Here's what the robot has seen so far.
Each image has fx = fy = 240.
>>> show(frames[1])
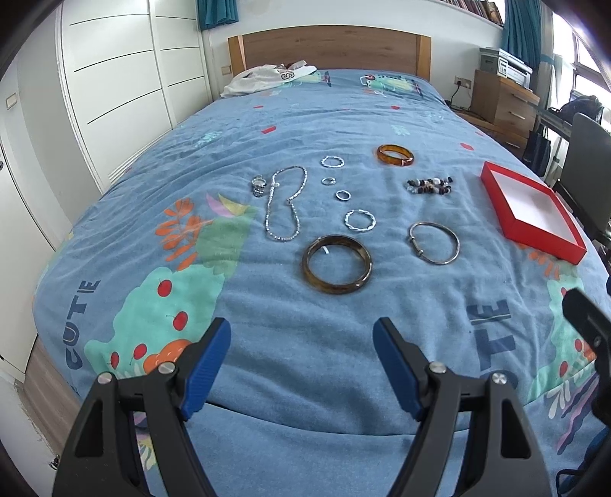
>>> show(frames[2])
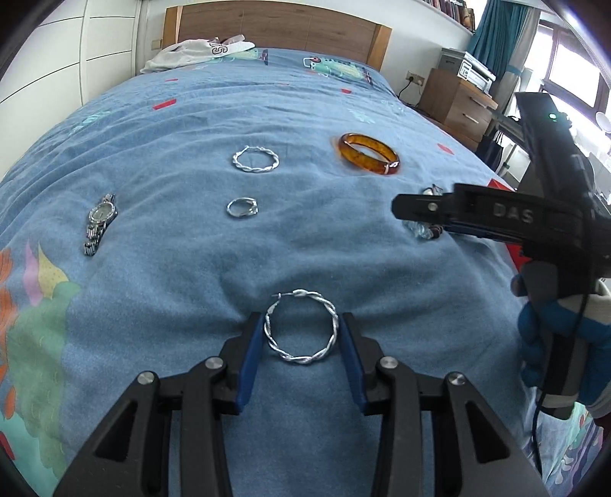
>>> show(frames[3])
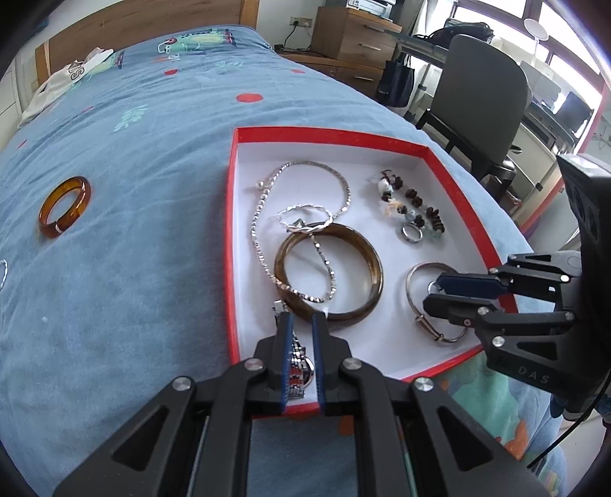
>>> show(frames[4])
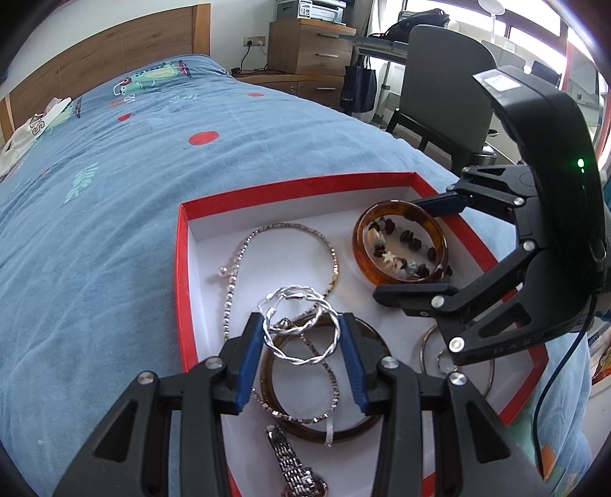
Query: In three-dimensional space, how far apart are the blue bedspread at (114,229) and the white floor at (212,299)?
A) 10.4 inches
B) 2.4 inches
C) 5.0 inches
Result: C
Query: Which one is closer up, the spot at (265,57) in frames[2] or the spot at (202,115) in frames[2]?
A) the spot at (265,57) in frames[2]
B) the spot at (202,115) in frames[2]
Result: B
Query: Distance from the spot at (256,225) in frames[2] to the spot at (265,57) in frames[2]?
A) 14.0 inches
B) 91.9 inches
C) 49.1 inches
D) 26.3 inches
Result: C
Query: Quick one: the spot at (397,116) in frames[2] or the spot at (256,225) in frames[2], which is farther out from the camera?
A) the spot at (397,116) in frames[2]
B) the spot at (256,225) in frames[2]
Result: A
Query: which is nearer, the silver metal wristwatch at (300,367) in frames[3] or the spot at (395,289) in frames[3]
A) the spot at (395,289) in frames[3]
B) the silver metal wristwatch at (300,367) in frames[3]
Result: B
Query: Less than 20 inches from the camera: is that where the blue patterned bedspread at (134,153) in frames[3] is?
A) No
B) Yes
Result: B
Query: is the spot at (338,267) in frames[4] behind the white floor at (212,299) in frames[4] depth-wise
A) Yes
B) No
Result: A
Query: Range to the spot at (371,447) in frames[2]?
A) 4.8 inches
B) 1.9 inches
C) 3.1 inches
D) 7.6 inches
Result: C
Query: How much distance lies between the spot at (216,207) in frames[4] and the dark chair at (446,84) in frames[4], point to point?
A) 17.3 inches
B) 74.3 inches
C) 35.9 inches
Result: C
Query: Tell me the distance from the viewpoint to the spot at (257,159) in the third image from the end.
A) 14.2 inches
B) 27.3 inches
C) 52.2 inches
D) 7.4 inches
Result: D
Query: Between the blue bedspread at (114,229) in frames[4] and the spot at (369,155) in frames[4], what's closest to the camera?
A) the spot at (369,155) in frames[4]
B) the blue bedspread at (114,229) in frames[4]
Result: B
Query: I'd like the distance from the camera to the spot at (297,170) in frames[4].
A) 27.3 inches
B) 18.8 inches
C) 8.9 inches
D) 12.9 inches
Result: C
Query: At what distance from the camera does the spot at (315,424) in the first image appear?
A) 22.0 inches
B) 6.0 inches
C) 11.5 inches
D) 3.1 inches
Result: B
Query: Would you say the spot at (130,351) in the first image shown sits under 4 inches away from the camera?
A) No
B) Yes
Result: A
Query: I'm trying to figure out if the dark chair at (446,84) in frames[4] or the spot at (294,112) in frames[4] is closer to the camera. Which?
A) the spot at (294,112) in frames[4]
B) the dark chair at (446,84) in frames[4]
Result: A
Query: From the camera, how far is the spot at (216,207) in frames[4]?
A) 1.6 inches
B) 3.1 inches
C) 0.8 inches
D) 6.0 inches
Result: D
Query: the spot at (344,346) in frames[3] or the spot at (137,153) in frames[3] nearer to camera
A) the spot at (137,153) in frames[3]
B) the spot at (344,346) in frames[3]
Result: B
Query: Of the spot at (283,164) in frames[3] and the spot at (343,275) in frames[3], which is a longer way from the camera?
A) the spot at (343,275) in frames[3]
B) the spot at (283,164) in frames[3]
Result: B
